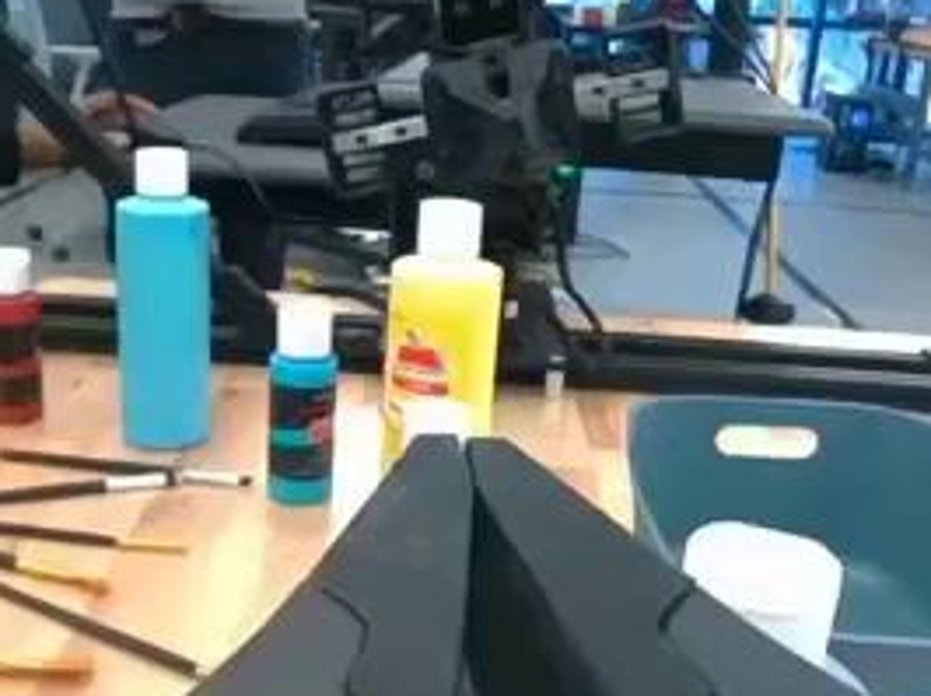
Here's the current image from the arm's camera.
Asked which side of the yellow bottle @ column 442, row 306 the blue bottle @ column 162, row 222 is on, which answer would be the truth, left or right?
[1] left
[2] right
1
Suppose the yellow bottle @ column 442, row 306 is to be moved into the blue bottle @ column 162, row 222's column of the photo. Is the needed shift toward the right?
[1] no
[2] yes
1
